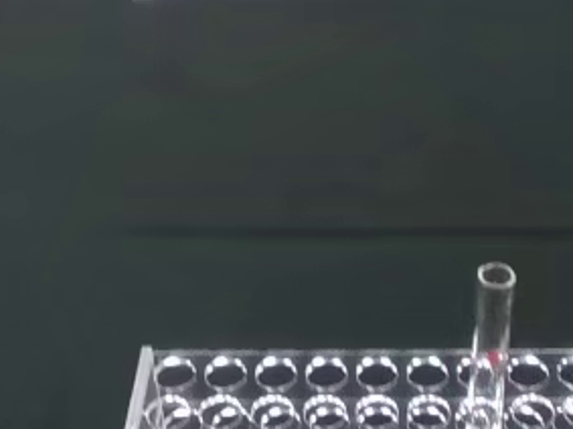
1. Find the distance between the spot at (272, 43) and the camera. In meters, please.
0.963 meters
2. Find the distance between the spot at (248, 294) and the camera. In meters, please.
0.733 meters
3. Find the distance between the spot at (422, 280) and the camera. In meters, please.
0.737 meters
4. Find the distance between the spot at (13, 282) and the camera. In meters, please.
0.753 meters
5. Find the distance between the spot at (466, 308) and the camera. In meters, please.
0.715 meters
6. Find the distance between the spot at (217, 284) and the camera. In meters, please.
0.743 meters
